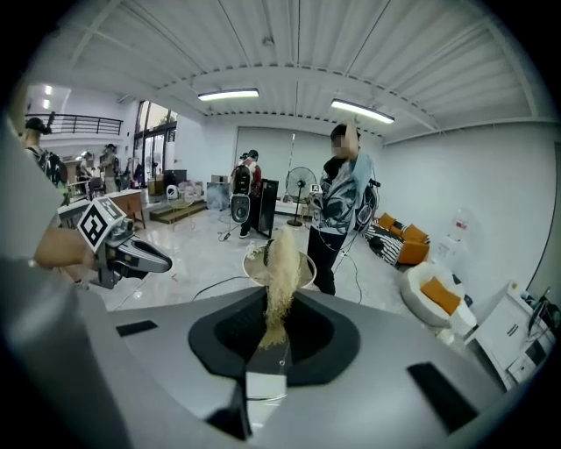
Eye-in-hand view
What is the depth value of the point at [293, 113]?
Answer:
The depth is 305.5 centimetres.
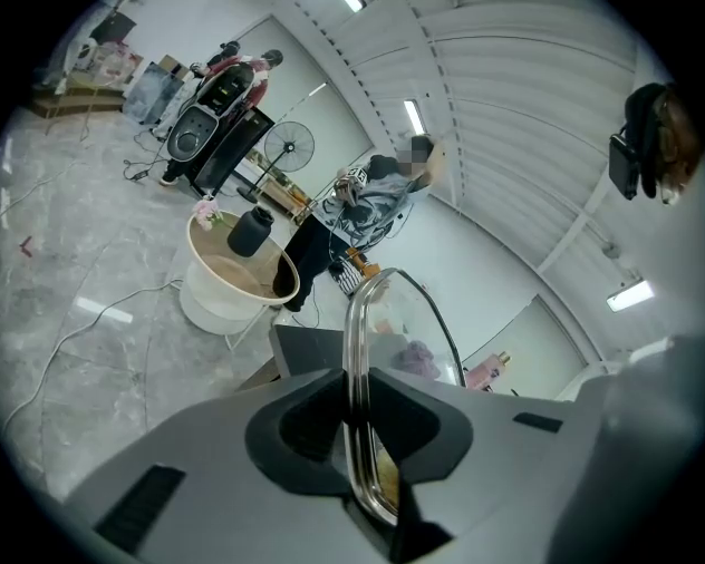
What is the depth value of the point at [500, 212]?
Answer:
The depth is 214.4 centimetres.
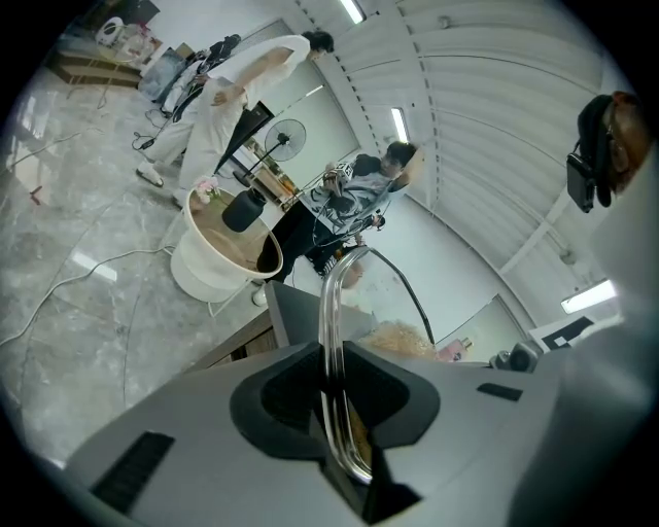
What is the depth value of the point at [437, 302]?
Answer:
The depth is 240.5 centimetres.
